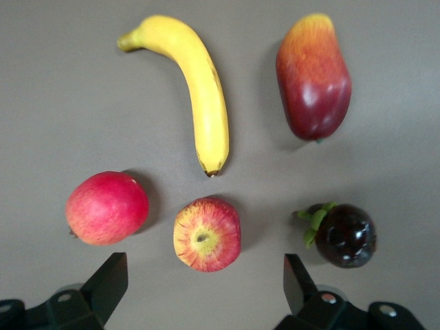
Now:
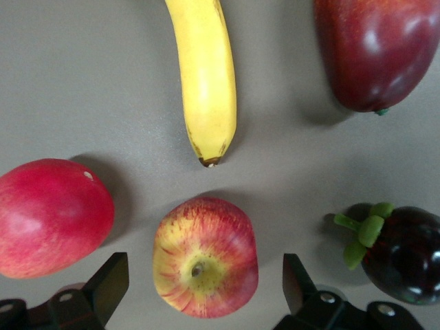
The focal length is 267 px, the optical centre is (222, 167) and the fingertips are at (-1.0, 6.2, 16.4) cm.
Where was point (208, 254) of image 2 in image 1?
[207, 228]
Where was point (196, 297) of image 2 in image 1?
[200, 256]
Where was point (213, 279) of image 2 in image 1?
[210, 245]
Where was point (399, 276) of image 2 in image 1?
[334, 248]
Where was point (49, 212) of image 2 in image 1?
[113, 201]
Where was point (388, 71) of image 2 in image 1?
[320, 115]
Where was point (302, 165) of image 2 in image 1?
[275, 177]
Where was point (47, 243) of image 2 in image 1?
[112, 219]
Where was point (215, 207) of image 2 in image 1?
[213, 201]
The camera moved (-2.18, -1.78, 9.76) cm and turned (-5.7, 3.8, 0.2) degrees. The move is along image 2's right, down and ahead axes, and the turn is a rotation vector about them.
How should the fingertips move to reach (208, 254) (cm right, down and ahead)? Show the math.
In image 1: (207, 228)
Lens distortion: small
With the camera's turn undone = (207, 228) rotated by (5.7, -3.8, -0.2) degrees = (190, 201)
Parallax in y = 201 - 254 = -53 px
Pixels from centre = 201 - 167 = 34 px
Depth = (focal length × move down - pixels from centre × move ahead) / parallax = (267 × (-1.78) - 34 × 9.76) / (-53) = (-475.26 - 331.84) / (-53) = -807.1 / (-53) = 15.2 cm
Right of the camera = (x - centre x) × depth / focal length = (208 - 222) × 15.2 / 267 = -0.8 cm
Down from the camera = (y - centre y) × depth / focal length = (254 - 167) × 15.2 / 267 = 5.0 cm
Offset = (right, down, depth) - fingertips = (-0.8, 5.0, 15.2) - (-1.0, 6.2, 16.4) = (0.2, -1.2, -1.2) cm
Between the fingers? maybe
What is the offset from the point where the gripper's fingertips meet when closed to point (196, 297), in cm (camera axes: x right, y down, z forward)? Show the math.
In image 1: (200, 256)
Lens distortion: small
With the camera's turn undone = (200, 256) rotated by (5.7, -3.8, -0.2) degrees = (183, 228)
Parallax in y = 228 - 297 = -69 px
Pixels from centre = 228 - 167 = 61 px
Depth = (focal length × move down - pixels from centre × move ahead) / parallax = (267 × (-1.78) - 61 × 9.76) / (-69) = (-475.26 - 595.36) / (-69) = -1070.62 / (-69) = 15.5 cm
Right of the camera = (x - centre x) × depth / focal length = (196 - 222) × 15.5 / 267 = -1.5 cm
Down from the camera = (y - centre y) × depth / focal length = (297 - 167) × 15.5 / 267 = 7.5 cm
Offset = (right, down, depth) - fingertips = (-1.5, 7.5, 15.5) - (-1.0, 6.2, 16.4) = (-0.5, 1.3, -0.9) cm
Between the fingers? maybe
